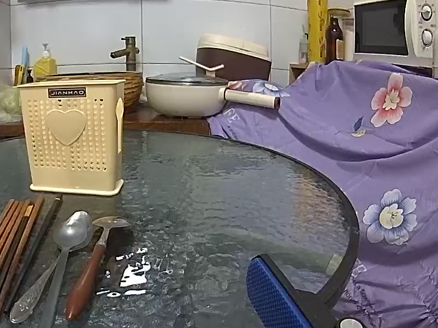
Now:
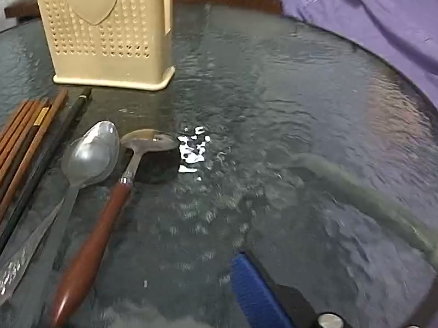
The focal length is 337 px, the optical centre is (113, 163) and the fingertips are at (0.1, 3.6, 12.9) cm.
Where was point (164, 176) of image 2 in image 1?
[121, 250]
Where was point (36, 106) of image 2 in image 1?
[22, 204]
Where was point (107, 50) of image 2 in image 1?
[75, 165]
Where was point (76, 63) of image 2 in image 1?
[50, 175]
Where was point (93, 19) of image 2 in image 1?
[66, 141]
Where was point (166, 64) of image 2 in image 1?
[118, 176]
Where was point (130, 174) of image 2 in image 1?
[103, 240]
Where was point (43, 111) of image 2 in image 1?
[29, 208]
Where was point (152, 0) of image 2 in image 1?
[110, 129]
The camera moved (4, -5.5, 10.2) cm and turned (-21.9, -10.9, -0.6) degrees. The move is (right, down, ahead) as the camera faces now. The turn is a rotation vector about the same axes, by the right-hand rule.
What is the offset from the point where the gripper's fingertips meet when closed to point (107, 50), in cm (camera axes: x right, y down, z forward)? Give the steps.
In image 1: (75, 165)
Lens distortion: small
Without the rotation = (75, 165) rotated by (21.9, 10.9, 0.6) degrees = (140, 30)
Disparity in x = 140 - 107 = 33 px
Pixels from centre = 140 - 113 = 27 px
Depth = (focal length × move right - pixels from centre × move ahead) / disparity = (337 × 4 - 27 × 10.2) / 33 = (1348 - 275.4) / 33 = 1072.6 / 33 = 32.5 cm
Right of the camera ≈ -0.6 cm
Down from the camera ≈ -11.3 cm
From the fingertips = (right, down, depth) - fingertips = (-0.6, -11.3, 32.5) - (0.1, 3.6, 12.9) = (-0.7, -14.9, 19.6) cm
Between the fingers? no
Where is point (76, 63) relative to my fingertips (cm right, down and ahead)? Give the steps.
In image 1: (50, 175)
Lens distortion: small
Without the rotation = (50, 175) rotated by (21.9, 10.9, 0.6) degrees = (114, 41)
Disparity in x = 114 - 76 = 38 px
Pixels from centre = 114 - 113 = 1 px
Depth = (focal length × move right - pixels from centre × move ahead) / disparity = (337 × 4 - 1 × 10.2) / 38 = (1348 - 10.2) / 38 = 1337.8 / 38 = 35.2 cm
Right of the camera ≈ -4.1 cm
Down from the camera ≈ -10.9 cm
From the fingertips = (right, down, depth) - fingertips = (-4.1, -10.9, 35.2) - (0.1, 3.6, 12.9) = (-4.2, -14.5, 22.3) cm
Between the fingers? no
